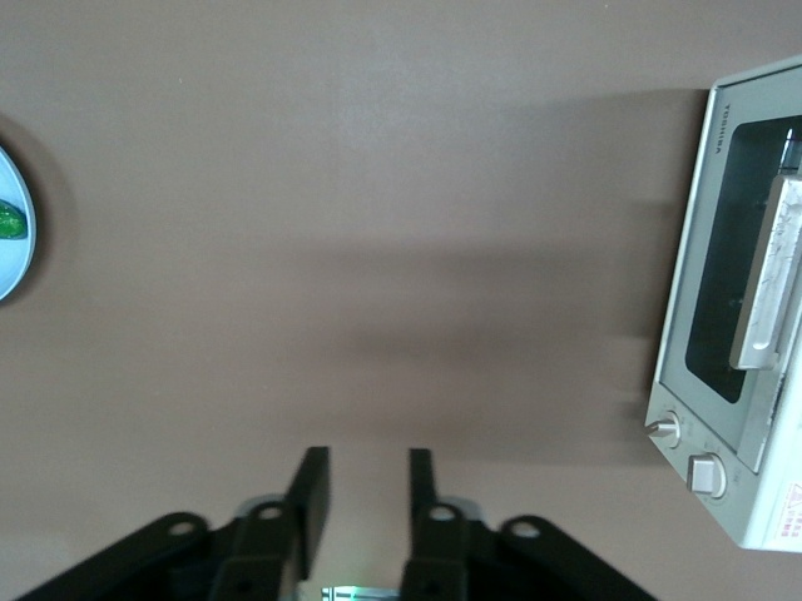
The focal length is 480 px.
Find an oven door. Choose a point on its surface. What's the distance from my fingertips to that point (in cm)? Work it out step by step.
Where the fingertips would meet: at (376, 467), depth ≈ 15.5 cm
Oven door: at (717, 293), depth ≈ 42.8 cm
Ahead = object depth - fingertip depth = 42.8 - 15.5 = 27.3 cm
Right of the fingertips ≈ 28.7 cm
Down from the fingertips ≈ -6.0 cm
Total distance = sqrt(ahead^2 + right^2 + down^2) = sqrt(27.3^2 + 28.7^2 + (-6.0)^2) = 40.1 cm
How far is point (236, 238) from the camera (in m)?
0.522
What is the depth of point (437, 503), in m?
0.113
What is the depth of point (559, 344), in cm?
54.3
